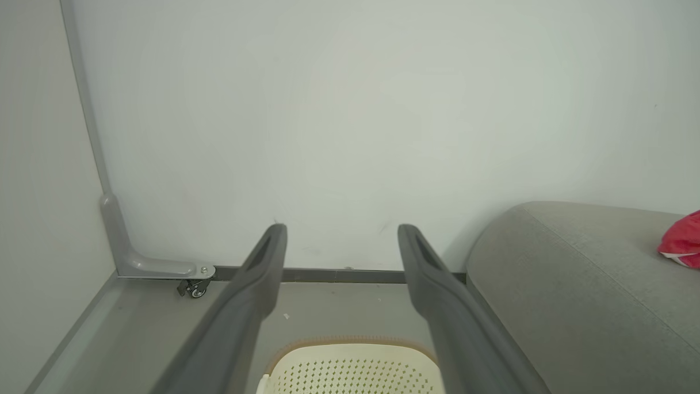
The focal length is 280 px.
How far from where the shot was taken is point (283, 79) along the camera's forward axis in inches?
19.19

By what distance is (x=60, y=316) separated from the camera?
424 mm

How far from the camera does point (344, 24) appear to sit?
0.457m

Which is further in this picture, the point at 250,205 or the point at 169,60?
the point at 250,205

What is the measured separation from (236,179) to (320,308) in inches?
13.72

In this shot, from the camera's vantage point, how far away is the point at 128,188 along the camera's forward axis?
54.2cm

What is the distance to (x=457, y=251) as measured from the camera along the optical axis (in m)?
0.771

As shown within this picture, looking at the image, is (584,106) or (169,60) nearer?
(169,60)

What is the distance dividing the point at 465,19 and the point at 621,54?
36.3 centimetres

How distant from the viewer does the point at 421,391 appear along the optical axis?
46.2 centimetres

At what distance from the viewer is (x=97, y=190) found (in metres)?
0.495

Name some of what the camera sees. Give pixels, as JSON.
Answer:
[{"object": "garment", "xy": [691, 240]}]

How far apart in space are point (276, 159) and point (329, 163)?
0.107 metres

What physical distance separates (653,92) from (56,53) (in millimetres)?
1131

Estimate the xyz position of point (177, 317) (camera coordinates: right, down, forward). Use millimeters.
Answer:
(-349, 245, 562)

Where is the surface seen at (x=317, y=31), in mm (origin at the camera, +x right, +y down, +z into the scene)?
(-54, -272, 458)

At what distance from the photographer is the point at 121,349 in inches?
19.16
